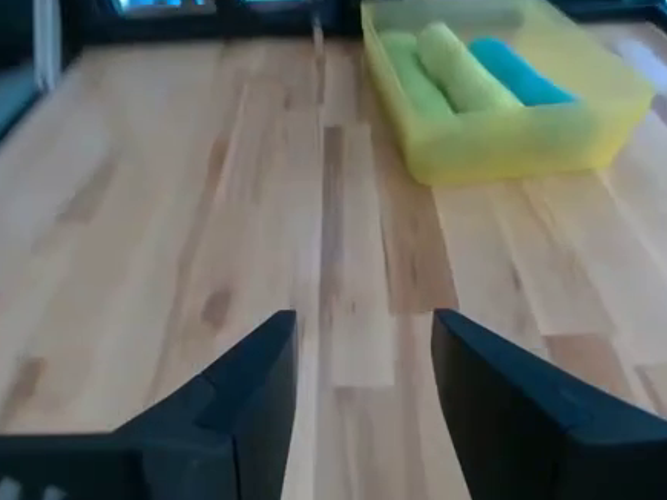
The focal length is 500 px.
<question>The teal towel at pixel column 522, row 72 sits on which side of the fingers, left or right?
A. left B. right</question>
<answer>B. right</answer>
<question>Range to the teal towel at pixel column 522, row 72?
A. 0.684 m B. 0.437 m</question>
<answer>B. 0.437 m</answer>
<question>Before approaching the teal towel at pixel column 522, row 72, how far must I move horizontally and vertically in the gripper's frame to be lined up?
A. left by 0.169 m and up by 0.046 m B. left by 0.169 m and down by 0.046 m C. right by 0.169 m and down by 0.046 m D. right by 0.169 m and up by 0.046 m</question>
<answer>D. right by 0.169 m and up by 0.046 m</answer>
